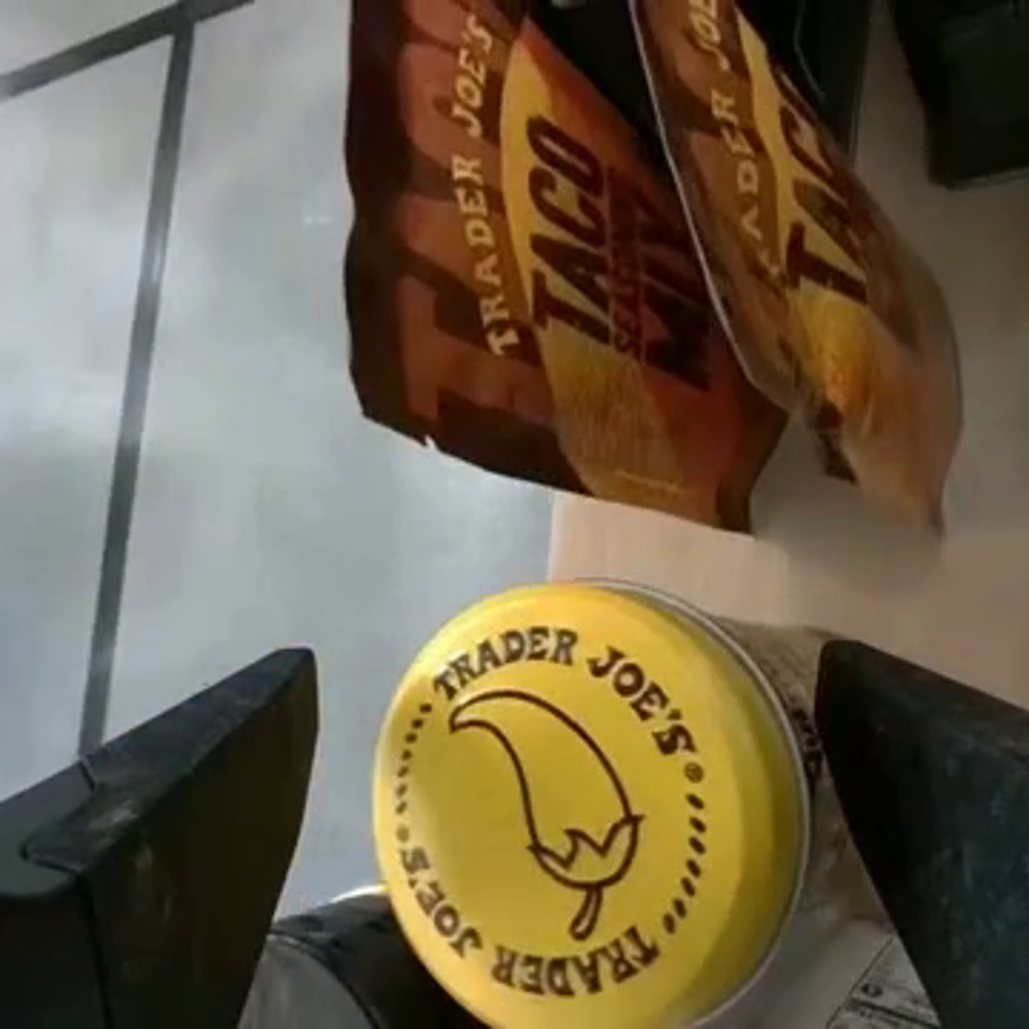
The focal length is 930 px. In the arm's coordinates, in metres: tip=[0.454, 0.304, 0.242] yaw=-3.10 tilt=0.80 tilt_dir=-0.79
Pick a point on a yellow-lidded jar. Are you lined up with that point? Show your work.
Yellow-lidded jar: pixel (584, 801)
Spot straight below the gripper: (574, 683)
Error right in the image ≈ 0.009 m
Error up in the image ≈ -0.011 m
Image right, in the arm's axes = (cos(yaw), sin(yaw)) = (cos(-3.10), sin(-3.10)) = (-0.999, -0.042)
Image up, in the arm's axes = (-sin(yaw), cos(yaw)) = (0.042, -0.999)
Move = error right × image right + error up × image up = 0.009 × (-0.999, -0.042) + (-0.011) × (0.042, -0.999) = (-0.009, 0.011) m
New position = tip + move = (0.454, 0.304) + (-0.009, 0.011) = (0.445, 0.315) m
Distance to move = √((-0.009)² + 0.011²) = 0.014 m
Lined up (within 0.02 m)? 0.014 < 0.02, so yes
